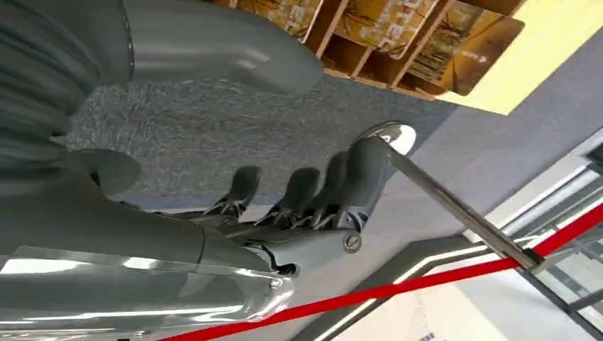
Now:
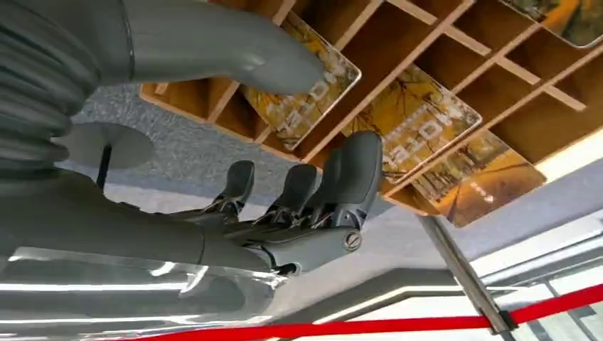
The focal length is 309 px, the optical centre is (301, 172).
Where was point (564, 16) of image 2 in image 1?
out of view
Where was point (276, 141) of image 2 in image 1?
hidden
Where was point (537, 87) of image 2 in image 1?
out of view
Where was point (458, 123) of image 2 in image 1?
out of view
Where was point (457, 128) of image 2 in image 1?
out of view
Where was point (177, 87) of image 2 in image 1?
hidden
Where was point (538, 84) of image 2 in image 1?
out of view
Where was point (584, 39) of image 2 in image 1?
out of view
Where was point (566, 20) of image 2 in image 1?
out of view
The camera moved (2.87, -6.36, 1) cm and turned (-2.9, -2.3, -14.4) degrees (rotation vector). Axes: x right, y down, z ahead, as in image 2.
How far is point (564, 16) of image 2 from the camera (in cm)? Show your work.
Same point in image 1: out of view, so can't triangulate
Depth ≈ 12.3 cm
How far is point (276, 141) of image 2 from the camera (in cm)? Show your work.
Same point in image 1: hidden, so can't triangulate
Depth ≈ 16.3 cm
